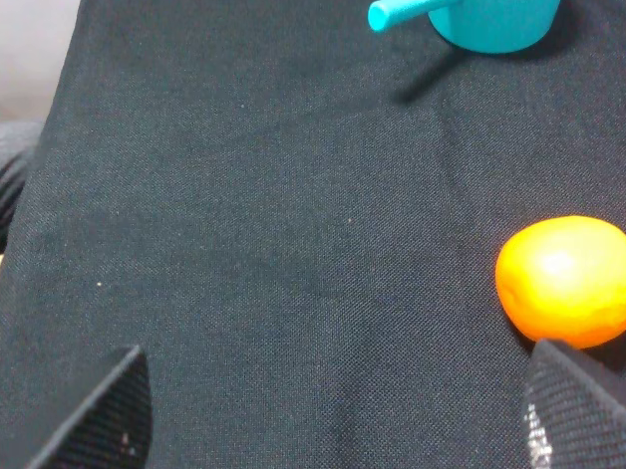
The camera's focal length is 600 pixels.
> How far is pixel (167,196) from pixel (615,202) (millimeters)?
About 311mm
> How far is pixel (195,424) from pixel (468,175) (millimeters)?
About 248mm
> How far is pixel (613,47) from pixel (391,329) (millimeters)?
About 306mm
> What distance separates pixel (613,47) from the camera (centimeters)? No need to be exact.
About 49cm
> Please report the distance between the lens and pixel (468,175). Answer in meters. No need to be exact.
About 0.43m
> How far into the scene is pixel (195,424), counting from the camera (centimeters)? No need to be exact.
About 35cm
